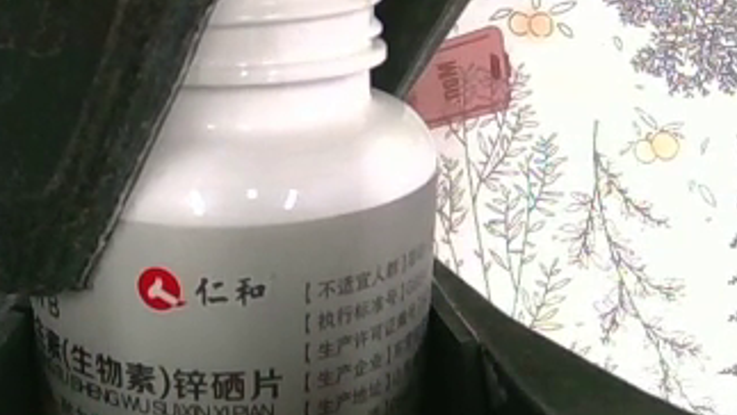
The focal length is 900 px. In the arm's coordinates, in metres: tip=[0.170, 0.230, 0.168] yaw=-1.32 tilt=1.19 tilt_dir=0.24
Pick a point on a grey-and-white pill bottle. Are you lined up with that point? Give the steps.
Grey-and-white pill bottle: pixel (236, 361)
Where the gripper would land if lowered straight down: (236, 264)
Error right in the picture ≈ 0.000 m
Error up in the picture ≈ -0.021 m
Picture right, in the arm's axes = (cos(yaw), sin(yaw)) = (cos(-1.32), sin(-1.32)) = (0.248, -0.969)
Picture up, in the arm's axes = (-sin(yaw), cos(yaw)) = (0.969, 0.248)
Move = error right · picture right + error up · picture up = 0.000 · (0.248, -0.969) + (-0.021) · (0.969, 0.248) = (-0.020, -0.005) m
Goal = tip + move = (0.170, 0.230) + (-0.020, -0.005) = (0.150, 0.225) m
Length of the move = √((-0.020)² + (-0.005)²) = 0.021 m
Lined up (within 0.02 m)? 0.021 ≥ 0.02, so no
